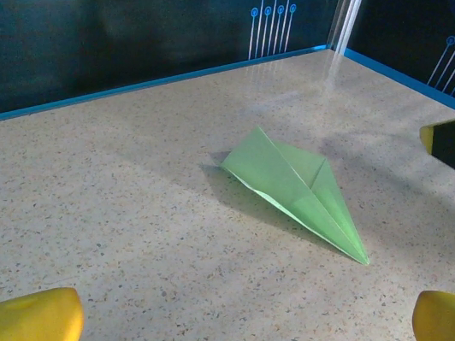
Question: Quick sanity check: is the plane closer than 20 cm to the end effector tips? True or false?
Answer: false

